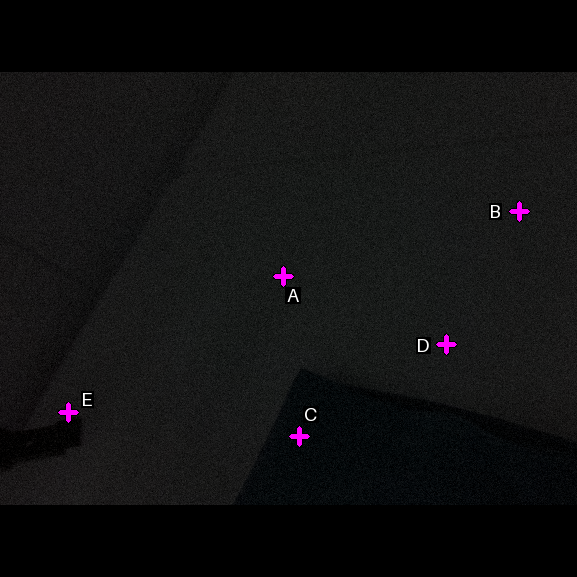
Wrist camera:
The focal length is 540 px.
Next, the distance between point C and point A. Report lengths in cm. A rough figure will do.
17
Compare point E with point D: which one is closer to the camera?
point D
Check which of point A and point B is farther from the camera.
point A
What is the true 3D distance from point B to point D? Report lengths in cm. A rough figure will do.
11
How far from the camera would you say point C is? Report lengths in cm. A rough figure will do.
39
